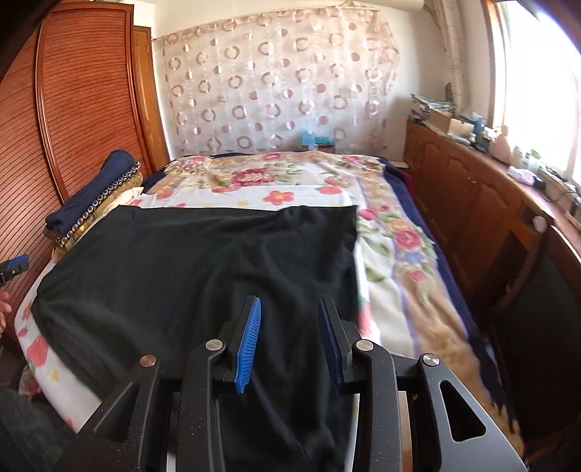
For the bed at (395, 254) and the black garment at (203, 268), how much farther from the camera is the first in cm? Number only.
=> 38.9
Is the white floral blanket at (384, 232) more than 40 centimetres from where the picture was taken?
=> yes
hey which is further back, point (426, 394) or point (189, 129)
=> point (189, 129)
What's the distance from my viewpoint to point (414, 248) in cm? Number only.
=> 65.8
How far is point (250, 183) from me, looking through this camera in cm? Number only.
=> 108.1
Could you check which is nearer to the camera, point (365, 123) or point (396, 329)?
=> point (396, 329)
